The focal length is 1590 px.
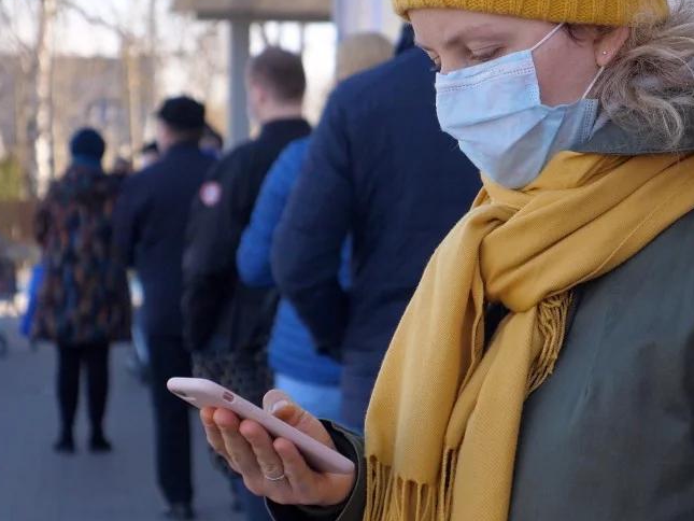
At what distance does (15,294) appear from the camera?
13422 mm

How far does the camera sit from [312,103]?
51687 mm

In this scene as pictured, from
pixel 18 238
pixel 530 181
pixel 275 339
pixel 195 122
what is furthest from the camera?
pixel 18 238

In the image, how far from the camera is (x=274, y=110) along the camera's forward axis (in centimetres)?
551

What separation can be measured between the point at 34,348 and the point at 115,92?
2094 inches

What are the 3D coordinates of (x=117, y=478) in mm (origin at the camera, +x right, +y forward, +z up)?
(-1223, 8559, -1164)

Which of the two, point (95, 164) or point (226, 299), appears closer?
point (226, 299)

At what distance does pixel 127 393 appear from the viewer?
40.3 feet

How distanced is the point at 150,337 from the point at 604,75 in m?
5.30

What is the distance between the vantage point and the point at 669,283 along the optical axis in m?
1.61

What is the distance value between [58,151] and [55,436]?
5368 centimetres

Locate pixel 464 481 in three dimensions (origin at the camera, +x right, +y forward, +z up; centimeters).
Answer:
(13, 174, -24)

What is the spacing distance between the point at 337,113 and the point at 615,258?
2.22 meters

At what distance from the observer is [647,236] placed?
164cm

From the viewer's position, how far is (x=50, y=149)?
4298cm

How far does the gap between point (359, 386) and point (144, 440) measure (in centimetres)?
609

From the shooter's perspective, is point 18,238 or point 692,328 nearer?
point 692,328

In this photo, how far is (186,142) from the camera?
24.1 ft

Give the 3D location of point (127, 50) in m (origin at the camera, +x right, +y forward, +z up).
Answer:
(-5.22, 38.22, 5.01)

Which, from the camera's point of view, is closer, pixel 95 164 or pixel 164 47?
pixel 95 164

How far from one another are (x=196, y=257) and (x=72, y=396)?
3746 millimetres

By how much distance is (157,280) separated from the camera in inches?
277

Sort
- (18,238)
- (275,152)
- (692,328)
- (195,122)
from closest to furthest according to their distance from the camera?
(692,328), (275,152), (195,122), (18,238)
